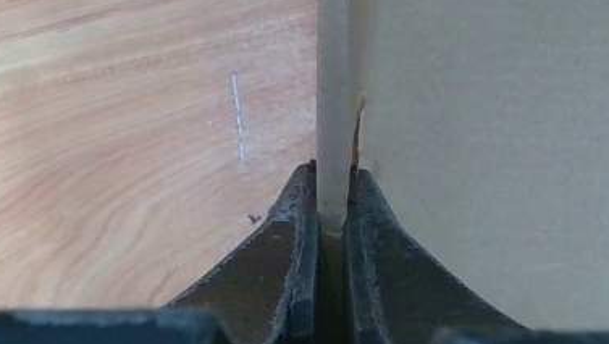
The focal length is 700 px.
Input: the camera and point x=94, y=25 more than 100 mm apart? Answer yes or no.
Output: yes
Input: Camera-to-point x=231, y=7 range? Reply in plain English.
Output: Estimated at 171 mm.
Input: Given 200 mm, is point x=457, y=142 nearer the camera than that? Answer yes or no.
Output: yes
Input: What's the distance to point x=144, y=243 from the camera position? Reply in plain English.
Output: Approximately 190 mm.
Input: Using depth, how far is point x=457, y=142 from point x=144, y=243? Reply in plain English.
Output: About 86 mm, straight-line.
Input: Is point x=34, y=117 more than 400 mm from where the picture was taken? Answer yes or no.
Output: no
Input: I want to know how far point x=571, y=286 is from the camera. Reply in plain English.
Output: The camera is 172 mm from point x=571, y=286.
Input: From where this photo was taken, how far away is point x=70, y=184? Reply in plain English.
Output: Around 189 mm.
